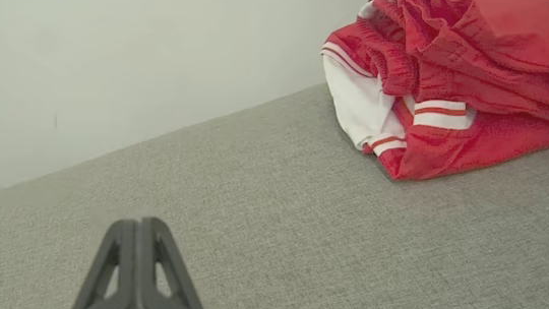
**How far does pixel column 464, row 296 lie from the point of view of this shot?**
Estimated at 25.0 cm.

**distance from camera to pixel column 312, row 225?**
Close to 30.5 cm.

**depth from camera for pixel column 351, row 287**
26.2 cm or so.

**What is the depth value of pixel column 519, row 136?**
I'd estimate 32.8 cm.

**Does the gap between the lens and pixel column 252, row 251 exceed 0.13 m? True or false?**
True

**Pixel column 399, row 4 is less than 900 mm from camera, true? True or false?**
True

